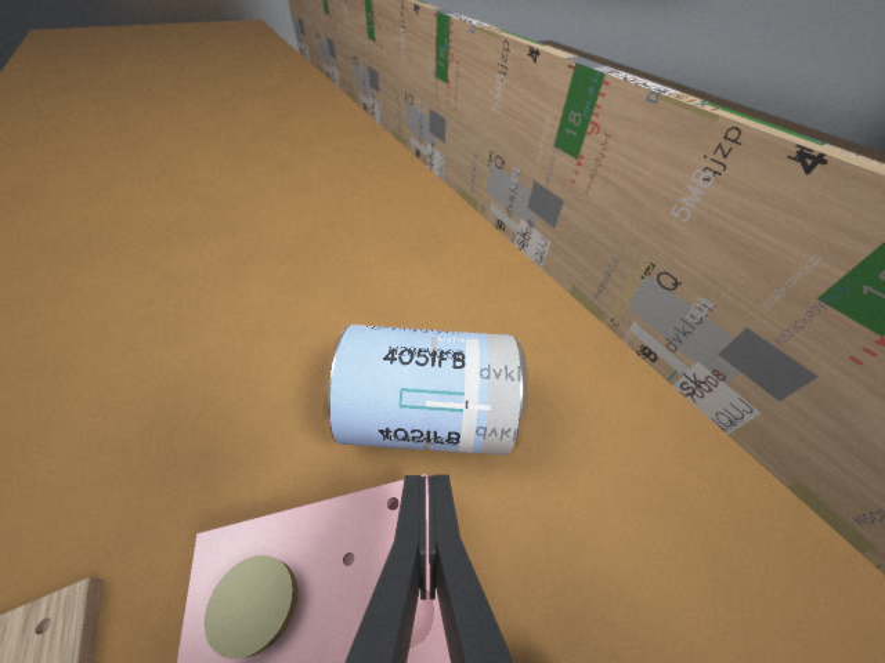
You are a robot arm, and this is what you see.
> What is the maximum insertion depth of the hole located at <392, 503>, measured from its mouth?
0.9cm
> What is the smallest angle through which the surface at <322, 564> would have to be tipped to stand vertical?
90 degrees
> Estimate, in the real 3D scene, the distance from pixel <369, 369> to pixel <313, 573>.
9.5cm
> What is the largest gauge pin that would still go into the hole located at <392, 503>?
0.6cm
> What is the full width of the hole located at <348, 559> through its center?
0.5cm
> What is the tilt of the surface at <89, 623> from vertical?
2 degrees
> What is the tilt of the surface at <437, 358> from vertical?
86 degrees
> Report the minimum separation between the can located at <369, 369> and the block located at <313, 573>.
1.6cm
